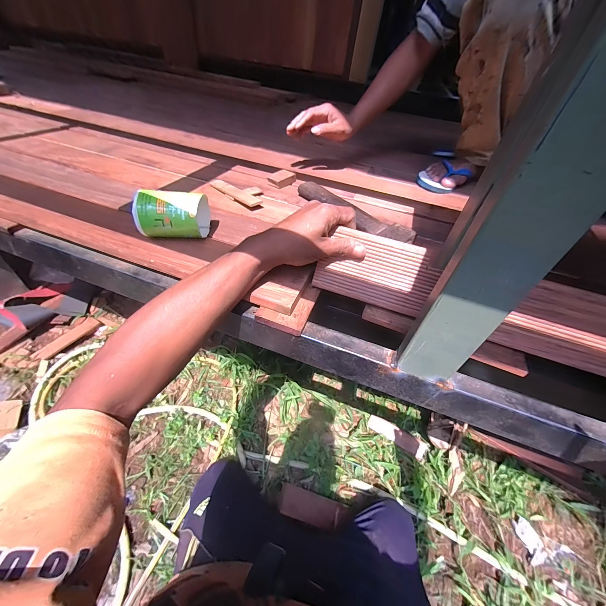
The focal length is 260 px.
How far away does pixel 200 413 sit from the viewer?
37.20 inches

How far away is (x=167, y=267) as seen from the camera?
363mm

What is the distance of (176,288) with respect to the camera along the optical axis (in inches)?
11.70

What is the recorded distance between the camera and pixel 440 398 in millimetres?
327

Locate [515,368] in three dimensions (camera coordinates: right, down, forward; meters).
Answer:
(0.263, 0.081, 0.325)

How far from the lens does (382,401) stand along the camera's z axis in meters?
1.001

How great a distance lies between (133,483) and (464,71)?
129.6cm

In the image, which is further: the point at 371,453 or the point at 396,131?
the point at 396,131

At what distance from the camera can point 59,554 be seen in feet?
0.581

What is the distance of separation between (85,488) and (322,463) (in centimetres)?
74.5

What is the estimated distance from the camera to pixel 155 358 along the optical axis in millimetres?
272

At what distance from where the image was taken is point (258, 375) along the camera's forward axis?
3.343 ft

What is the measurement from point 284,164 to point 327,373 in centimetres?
78.0

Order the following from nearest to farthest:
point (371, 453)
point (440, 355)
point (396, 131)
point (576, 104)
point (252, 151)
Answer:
1. point (576, 104)
2. point (440, 355)
3. point (252, 151)
4. point (371, 453)
5. point (396, 131)

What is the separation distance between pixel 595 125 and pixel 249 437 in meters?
0.971

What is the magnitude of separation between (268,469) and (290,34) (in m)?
2.059

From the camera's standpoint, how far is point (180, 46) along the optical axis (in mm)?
1571

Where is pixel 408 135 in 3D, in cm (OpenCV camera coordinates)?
(45.7, -72.4, 113.6)

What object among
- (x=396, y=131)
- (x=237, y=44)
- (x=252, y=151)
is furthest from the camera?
(x=237, y=44)

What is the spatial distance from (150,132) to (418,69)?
748 millimetres

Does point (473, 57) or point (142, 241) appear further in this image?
point (473, 57)

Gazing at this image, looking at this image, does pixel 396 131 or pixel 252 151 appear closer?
pixel 252 151

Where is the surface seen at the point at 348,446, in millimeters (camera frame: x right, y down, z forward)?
(152, 478, 879)
